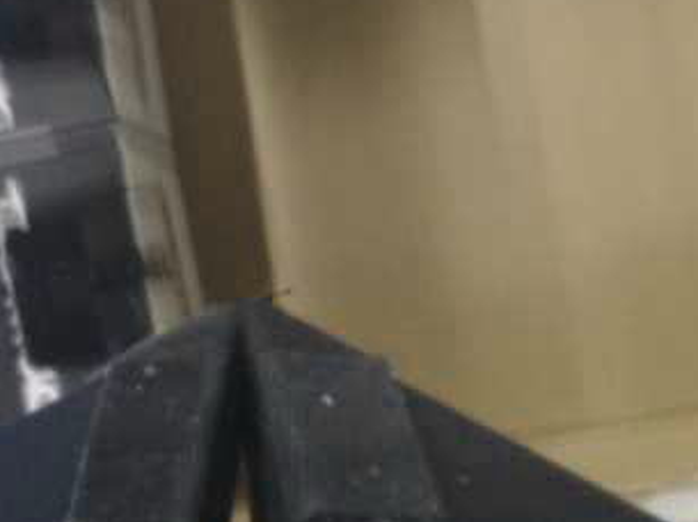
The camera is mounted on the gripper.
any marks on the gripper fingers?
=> small pale specks
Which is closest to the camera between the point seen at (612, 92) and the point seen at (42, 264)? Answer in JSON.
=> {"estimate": "point seen at (42, 264)"}
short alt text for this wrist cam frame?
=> Blurry view of gripper fingers near a tan surface
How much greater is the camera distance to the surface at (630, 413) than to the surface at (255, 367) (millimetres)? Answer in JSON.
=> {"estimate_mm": 191}
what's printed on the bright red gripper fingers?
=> The fingers are dark grey or black, not red, and no print is visible on them.
